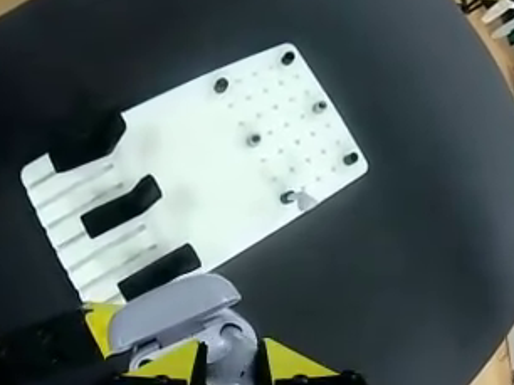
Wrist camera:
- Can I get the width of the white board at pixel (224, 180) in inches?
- about 6.3 inches
